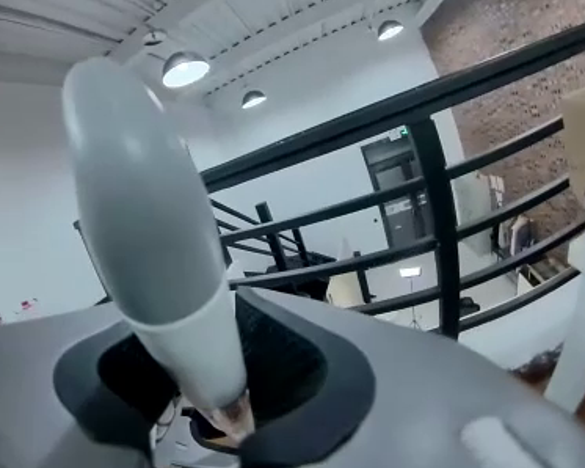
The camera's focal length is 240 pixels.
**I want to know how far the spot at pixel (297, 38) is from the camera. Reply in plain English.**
The distance between the lens and the spot at pixel (297, 38) is 4.06 metres.

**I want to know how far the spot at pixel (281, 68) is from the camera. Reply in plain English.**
The distance between the lens and the spot at pixel (281, 68) is 4.81 metres.

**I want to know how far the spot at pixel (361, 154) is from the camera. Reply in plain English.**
The distance between the lens and the spot at pixel (361, 154) is 5.51 metres.

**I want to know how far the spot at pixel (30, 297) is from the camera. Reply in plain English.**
The distance between the lens and the spot at pixel (30, 297) is 1.32 metres.

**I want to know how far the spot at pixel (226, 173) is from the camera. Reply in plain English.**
The distance between the lens and the spot at pixel (226, 173) is 0.66 metres.

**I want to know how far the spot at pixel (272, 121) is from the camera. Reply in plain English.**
The distance between the lens and the spot at pixel (272, 121) is 5.36 metres.

